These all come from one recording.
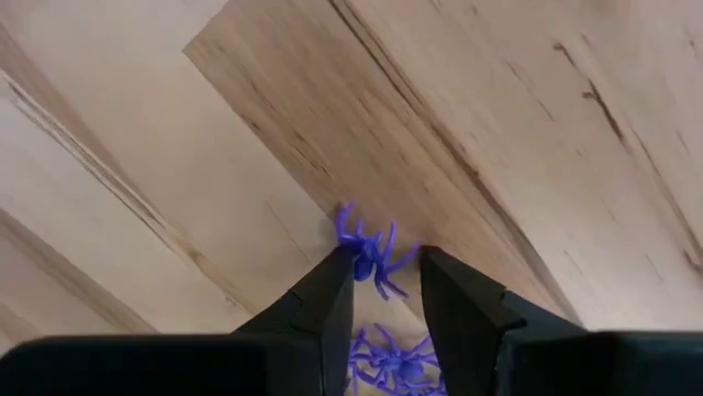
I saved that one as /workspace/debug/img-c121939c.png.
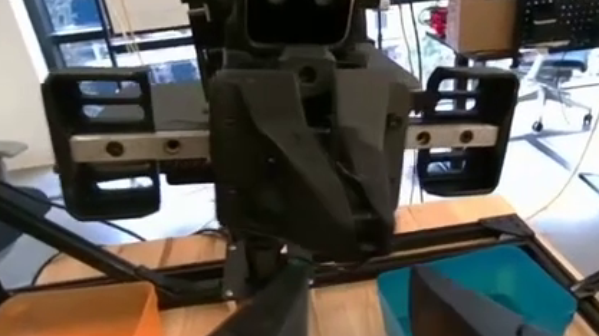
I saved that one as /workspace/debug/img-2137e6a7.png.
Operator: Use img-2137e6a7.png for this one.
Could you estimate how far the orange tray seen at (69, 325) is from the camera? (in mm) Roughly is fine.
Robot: 571 mm
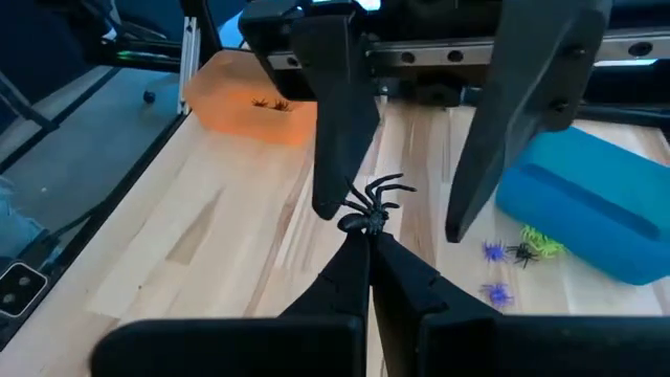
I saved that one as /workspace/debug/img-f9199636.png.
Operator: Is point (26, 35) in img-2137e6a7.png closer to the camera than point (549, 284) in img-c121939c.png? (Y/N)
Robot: N
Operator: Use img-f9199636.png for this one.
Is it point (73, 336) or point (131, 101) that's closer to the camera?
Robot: point (73, 336)
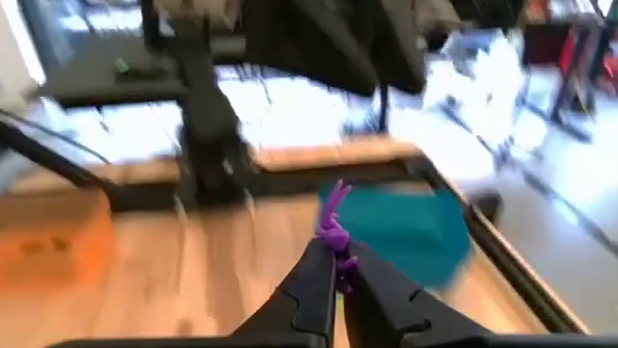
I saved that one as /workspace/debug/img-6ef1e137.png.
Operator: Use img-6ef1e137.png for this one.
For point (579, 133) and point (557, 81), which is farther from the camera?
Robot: point (557, 81)
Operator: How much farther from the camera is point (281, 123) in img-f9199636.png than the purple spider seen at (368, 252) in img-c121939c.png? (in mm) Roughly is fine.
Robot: 360 mm
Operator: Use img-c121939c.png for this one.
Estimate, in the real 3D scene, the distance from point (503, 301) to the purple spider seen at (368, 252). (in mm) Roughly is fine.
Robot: 44 mm
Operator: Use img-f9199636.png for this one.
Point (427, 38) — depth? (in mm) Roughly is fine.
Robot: 146 mm
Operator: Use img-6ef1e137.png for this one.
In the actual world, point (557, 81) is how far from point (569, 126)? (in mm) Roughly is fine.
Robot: 633 mm
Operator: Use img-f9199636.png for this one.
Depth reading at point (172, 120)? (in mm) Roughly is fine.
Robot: 539 mm
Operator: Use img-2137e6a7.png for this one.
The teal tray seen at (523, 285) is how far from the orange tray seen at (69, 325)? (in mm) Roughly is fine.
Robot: 556 mm
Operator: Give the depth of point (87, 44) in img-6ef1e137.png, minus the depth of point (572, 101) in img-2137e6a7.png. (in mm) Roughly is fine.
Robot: -1950 mm
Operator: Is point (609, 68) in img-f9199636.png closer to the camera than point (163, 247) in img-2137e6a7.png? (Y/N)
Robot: Y
